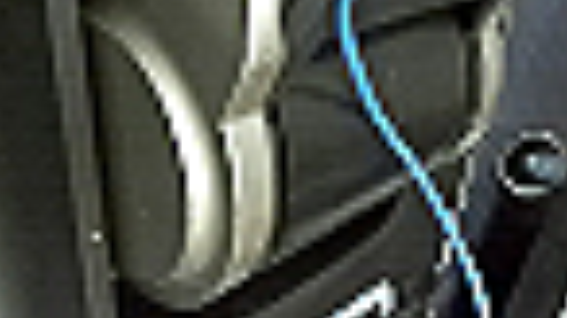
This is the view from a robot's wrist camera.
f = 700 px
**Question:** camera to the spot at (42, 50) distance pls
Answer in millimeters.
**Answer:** 227 millimeters or so.

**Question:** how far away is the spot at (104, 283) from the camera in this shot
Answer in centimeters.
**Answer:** 26.5 centimeters, roughly.

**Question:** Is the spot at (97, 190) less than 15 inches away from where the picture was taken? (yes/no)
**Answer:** Yes.

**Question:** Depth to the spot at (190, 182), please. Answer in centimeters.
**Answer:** Roughly 22.1 centimeters.

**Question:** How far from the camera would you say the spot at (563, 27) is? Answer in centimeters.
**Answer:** Roughly 138.6 centimeters.

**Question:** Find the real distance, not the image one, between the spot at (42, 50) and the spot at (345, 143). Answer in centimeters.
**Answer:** Close to 10.7 centimeters.

